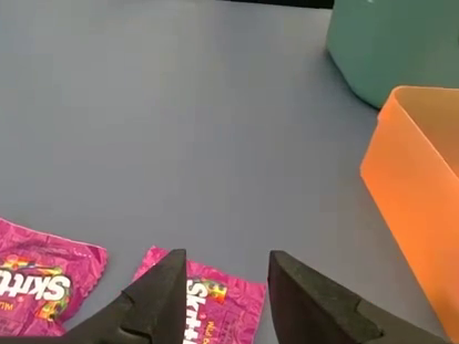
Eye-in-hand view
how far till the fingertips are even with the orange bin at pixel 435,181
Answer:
About 99 mm.
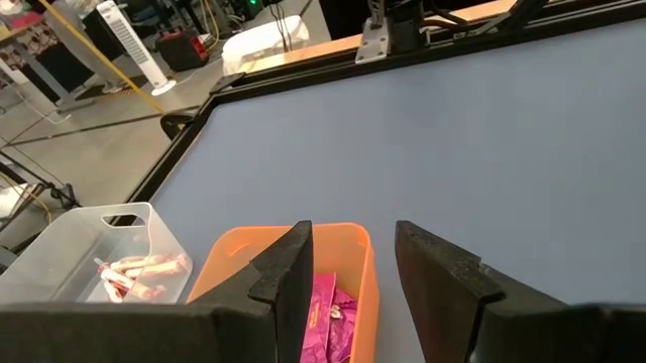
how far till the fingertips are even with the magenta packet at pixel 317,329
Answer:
About 95 mm.
